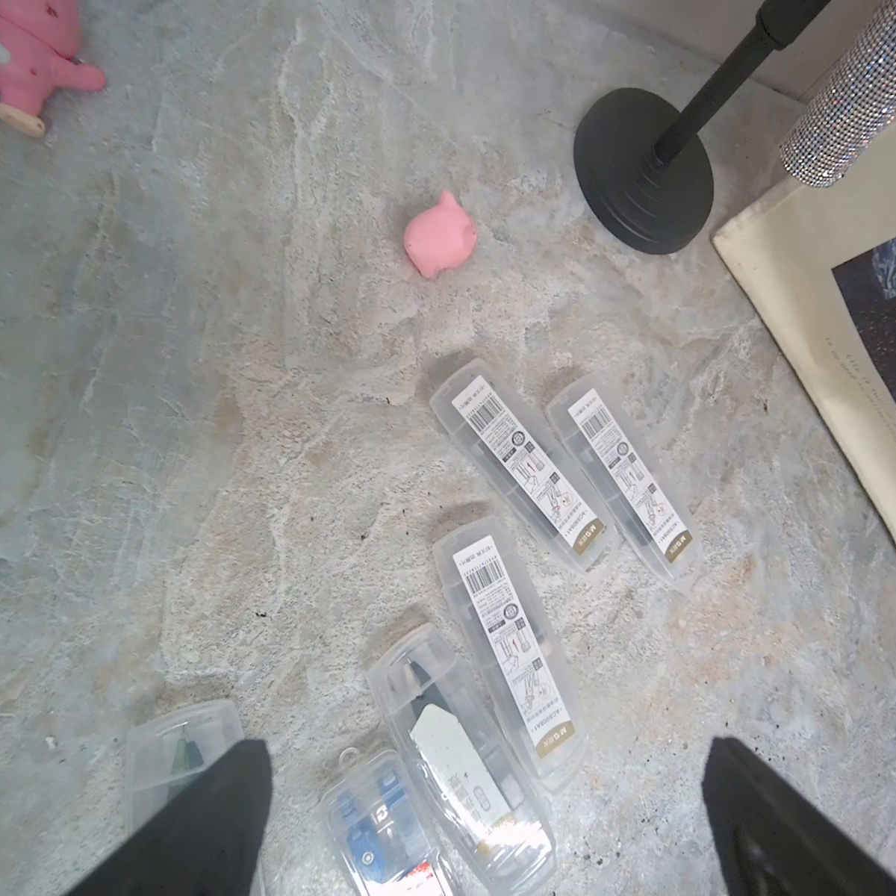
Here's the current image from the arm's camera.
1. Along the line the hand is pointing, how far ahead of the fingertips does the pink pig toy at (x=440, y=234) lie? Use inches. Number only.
9.5
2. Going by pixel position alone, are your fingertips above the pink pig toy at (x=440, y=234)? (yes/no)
No.
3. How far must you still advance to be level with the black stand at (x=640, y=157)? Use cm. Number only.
34.1
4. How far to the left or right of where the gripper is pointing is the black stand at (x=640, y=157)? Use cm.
right 10.3
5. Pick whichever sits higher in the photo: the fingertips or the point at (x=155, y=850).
The fingertips.
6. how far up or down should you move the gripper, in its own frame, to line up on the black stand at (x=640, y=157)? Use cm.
up 11.3
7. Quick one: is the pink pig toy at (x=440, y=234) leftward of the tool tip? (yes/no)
Yes.
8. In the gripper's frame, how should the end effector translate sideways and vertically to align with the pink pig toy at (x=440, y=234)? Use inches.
left 1.1 / up 2.8
